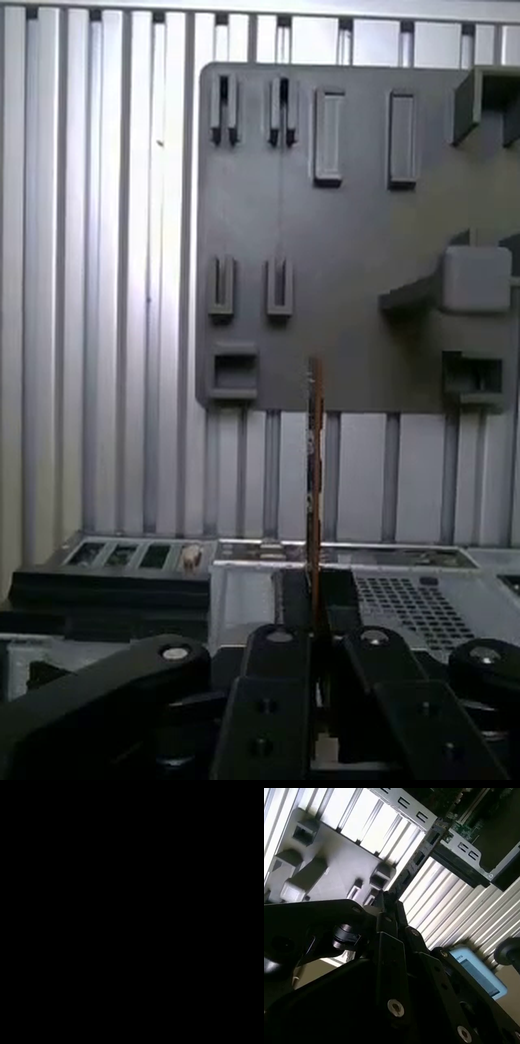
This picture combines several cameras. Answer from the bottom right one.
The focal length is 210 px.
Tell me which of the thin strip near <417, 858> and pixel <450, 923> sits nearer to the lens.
thin strip near <417, 858>
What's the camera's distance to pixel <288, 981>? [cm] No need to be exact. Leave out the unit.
7
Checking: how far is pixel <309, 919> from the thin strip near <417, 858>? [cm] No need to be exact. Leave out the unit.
9
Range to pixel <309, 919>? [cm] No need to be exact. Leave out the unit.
9
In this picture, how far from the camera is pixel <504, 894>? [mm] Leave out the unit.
436
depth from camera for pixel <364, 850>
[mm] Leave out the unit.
380
